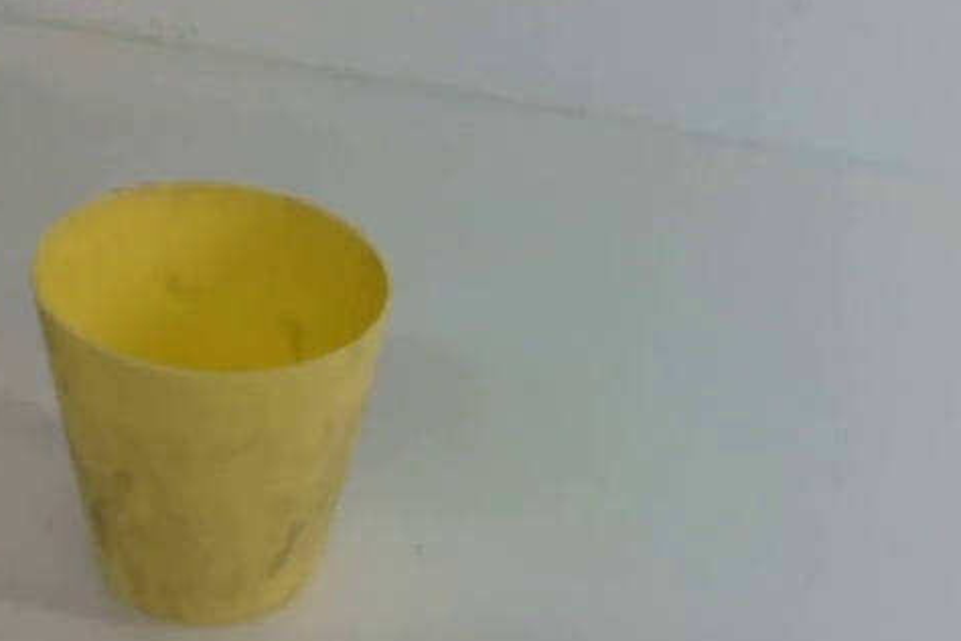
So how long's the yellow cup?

107 millimetres

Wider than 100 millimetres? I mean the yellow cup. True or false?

false

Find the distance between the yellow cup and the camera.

246 millimetres

